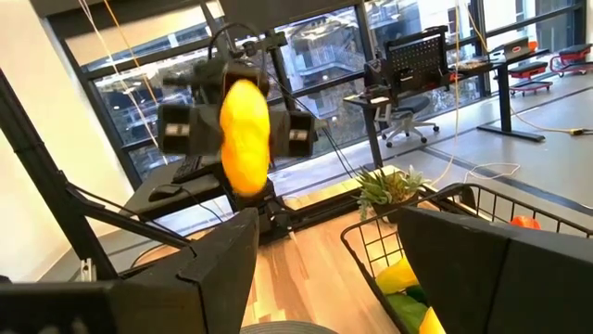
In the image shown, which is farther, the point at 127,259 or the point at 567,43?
the point at 567,43

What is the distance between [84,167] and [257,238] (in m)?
3.66

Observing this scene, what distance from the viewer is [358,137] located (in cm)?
381.2

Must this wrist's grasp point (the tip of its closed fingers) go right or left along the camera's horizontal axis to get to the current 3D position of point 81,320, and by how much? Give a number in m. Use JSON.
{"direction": "left", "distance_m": 0.037}

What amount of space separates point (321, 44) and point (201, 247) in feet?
12.27

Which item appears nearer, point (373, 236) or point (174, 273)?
point (174, 273)

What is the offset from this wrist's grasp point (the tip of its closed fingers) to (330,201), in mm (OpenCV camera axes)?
(60, 71, 653)

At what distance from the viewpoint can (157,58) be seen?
3.17 m

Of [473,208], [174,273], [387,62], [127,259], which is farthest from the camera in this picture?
[127,259]

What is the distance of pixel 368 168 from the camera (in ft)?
10.24

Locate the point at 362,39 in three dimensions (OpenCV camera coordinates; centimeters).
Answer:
(71.3, -150.9, 354.6)

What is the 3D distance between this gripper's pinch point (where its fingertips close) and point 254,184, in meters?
0.23

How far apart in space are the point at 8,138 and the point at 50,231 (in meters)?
2.97

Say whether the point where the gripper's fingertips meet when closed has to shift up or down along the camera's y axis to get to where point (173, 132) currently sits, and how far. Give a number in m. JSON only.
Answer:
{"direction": "up", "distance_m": 0.057}

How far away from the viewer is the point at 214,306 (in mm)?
64

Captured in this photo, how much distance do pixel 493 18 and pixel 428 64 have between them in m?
2.50

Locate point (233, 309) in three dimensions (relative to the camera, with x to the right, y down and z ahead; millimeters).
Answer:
(-18, 36, 75)

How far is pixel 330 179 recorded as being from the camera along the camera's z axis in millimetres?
3107

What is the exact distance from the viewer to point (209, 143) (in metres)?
0.33

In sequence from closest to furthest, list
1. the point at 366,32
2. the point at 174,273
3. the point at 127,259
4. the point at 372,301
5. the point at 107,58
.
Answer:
the point at 174,273 < the point at 372,301 < the point at 127,259 < the point at 107,58 < the point at 366,32

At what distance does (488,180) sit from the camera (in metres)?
2.32

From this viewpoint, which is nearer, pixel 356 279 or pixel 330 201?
pixel 356 279

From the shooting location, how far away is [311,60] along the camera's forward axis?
354.8 centimetres

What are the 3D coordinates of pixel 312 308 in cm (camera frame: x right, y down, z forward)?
(1.6, 22.2, 46.8)

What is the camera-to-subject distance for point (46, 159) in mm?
562

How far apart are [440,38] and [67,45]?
3535 mm

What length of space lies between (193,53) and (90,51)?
102.1cm
